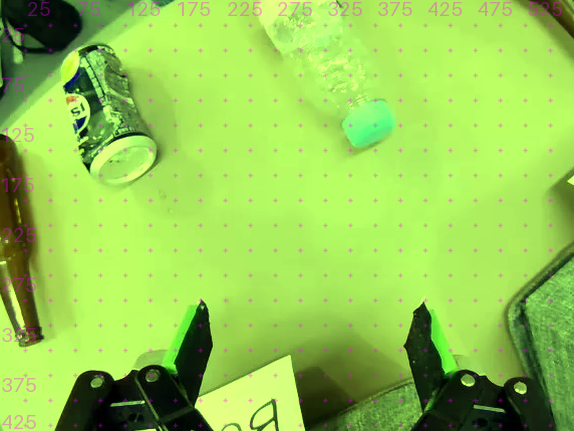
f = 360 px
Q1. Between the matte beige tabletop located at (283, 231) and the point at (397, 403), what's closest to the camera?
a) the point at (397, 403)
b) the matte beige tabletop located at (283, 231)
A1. a

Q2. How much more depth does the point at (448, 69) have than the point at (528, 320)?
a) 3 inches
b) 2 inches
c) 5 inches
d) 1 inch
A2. b

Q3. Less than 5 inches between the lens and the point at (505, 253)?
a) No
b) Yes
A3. a

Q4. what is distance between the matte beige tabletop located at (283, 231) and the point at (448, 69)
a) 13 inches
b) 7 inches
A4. b

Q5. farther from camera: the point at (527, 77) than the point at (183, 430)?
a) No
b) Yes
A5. b

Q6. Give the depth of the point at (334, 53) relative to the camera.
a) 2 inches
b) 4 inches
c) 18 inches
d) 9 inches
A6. d

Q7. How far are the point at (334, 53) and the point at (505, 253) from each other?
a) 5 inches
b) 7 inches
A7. b

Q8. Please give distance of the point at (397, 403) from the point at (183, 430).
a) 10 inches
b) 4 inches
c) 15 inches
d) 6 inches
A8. d

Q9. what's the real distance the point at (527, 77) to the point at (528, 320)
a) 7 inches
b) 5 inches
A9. a

